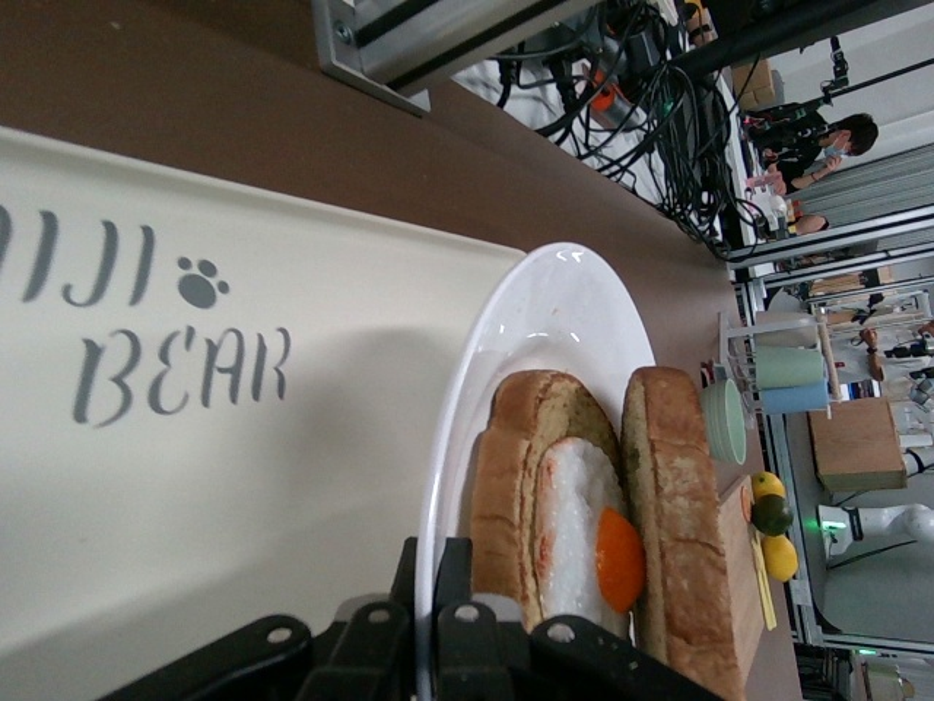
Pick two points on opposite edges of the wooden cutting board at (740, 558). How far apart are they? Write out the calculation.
Physical size ≈ 26.0 cm
Edge pixels: (733, 485), (751, 666)
Size in the image = sqrt((751 - 733)^2 + (666 - 485)^2) = 182 px
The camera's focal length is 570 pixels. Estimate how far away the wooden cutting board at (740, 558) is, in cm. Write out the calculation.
Distance from the camera = focal length * physical size / size in the image = 570 * 26.0 / 182 = 81.4 cm
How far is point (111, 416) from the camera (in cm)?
17.8
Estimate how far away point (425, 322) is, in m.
0.319
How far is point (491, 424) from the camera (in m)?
0.202
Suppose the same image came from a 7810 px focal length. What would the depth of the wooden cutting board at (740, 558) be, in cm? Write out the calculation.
Distance from the camera = focal length * physical size / size in the image = 7810 * 26.0 / 182 = 1115.7 cm
